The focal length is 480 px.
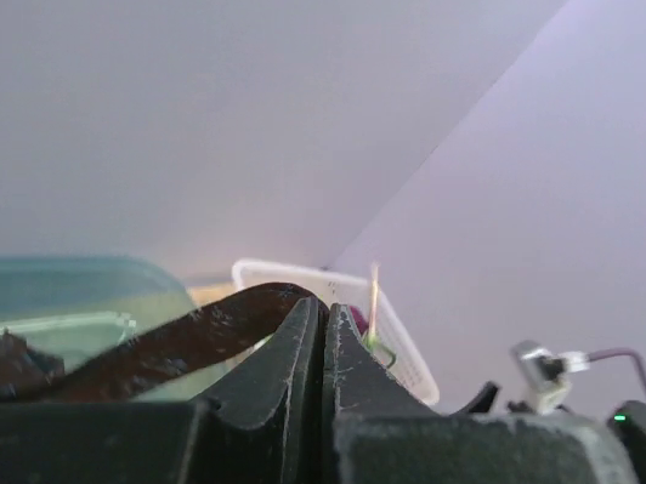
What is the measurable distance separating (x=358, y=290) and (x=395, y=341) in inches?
4.52

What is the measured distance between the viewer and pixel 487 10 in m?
0.66

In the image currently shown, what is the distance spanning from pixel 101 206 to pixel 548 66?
0.74m

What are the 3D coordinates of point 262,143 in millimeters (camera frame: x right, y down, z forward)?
(-76, -126, 608)

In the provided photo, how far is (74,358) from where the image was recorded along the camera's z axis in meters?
0.57

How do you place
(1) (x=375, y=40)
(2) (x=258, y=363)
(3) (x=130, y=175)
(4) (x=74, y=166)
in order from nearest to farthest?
(2) (x=258, y=363) < (4) (x=74, y=166) < (3) (x=130, y=175) < (1) (x=375, y=40)

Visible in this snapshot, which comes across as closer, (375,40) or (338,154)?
(375,40)

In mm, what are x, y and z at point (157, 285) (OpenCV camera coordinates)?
(-216, 57, 632)

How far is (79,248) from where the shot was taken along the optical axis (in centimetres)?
56.5

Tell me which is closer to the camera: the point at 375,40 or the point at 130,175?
the point at 130,175

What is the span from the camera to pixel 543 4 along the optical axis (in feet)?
2.43

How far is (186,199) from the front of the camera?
1.997 feet

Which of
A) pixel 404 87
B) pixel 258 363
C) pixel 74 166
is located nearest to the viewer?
pixel 258 363

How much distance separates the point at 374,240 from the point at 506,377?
0.38 m

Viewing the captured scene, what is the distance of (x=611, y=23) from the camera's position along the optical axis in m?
0.74

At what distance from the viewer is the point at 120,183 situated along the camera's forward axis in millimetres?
522

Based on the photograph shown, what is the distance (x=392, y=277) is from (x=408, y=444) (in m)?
0.98

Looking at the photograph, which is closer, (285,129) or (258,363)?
(258,363)

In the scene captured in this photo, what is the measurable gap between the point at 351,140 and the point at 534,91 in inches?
14.29

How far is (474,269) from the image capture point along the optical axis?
0.89 m

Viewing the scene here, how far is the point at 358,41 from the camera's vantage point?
0.56 m

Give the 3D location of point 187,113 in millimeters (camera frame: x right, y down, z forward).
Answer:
(-140, -134, 496)

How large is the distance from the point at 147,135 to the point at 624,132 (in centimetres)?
71.3
